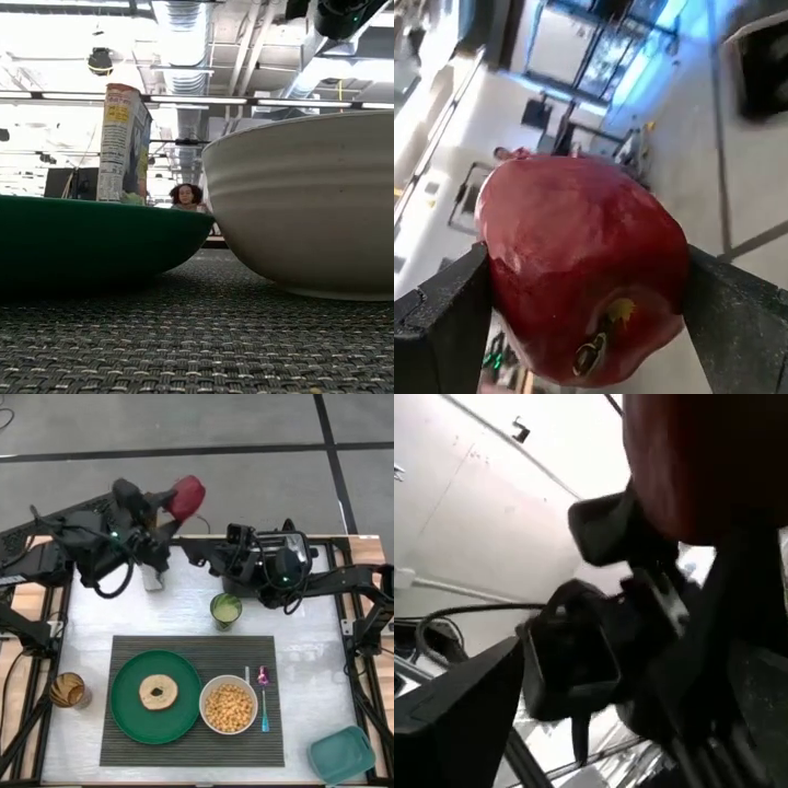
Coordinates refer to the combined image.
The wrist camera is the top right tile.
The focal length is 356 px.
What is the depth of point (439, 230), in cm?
396.8
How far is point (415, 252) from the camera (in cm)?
390.2
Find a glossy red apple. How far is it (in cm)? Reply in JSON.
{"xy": [584, 278], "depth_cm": 8.3}
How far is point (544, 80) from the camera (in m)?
4.60
